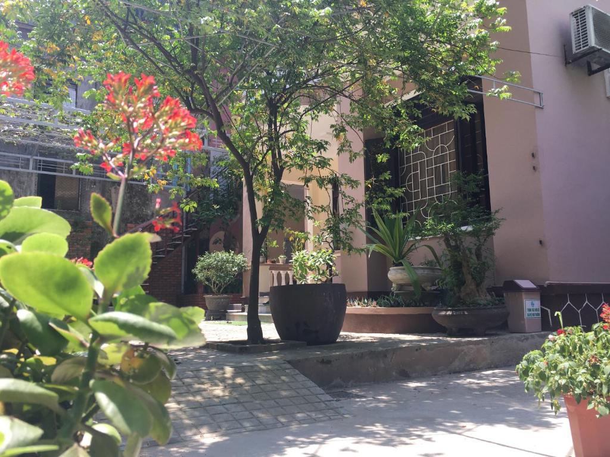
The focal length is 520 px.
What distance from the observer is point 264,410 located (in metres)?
3.97

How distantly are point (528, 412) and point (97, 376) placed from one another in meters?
4.15

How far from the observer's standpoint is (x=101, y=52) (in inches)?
274

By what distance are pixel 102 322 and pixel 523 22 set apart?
320 inches

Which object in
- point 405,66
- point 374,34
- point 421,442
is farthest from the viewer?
point 405,66

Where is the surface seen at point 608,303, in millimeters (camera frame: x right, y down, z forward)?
(4276, 1053, 7305)

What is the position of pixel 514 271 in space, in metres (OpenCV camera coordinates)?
(2.92, 0.60, 7.20)

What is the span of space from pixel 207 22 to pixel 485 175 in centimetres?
520

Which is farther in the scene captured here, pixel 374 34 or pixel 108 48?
pixel 108 48

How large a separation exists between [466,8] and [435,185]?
3.45 m

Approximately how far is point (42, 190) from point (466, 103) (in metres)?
11.8

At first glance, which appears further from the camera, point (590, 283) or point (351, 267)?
point (351, 267)

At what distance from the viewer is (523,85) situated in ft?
24.1

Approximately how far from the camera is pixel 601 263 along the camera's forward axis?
7375 millimetres

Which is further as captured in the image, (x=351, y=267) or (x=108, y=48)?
(x=351, y=267)

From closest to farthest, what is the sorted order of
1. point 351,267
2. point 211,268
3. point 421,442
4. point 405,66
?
point 421,442, point 405,66, point 351,267, point 211,268

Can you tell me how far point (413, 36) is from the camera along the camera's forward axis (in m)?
6.06

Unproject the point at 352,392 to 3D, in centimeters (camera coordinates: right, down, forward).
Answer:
(47, 160, 504)

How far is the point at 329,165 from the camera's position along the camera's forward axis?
22.2ft

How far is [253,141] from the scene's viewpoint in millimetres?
7012

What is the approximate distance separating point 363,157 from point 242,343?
451cm

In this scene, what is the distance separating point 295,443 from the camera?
3330 millimetres

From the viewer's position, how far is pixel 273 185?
615 centimetres
